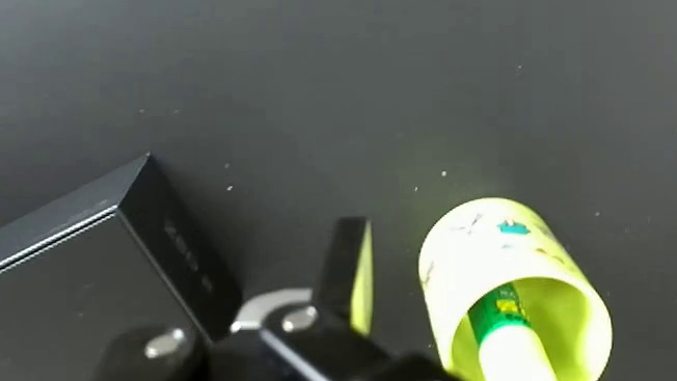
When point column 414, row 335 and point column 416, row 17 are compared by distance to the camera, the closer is point column 416, row 17.
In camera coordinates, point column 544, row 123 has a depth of 0.432 meters.
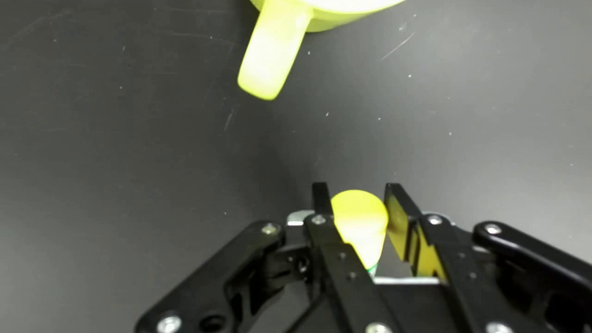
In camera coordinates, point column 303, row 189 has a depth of 0.232 meters.
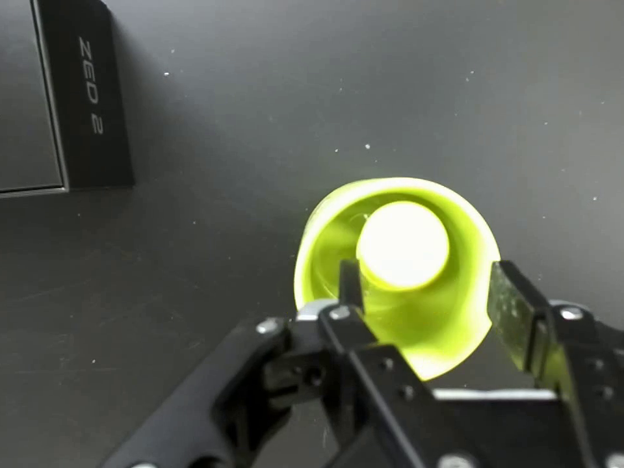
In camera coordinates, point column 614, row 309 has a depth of 0.295 meters.
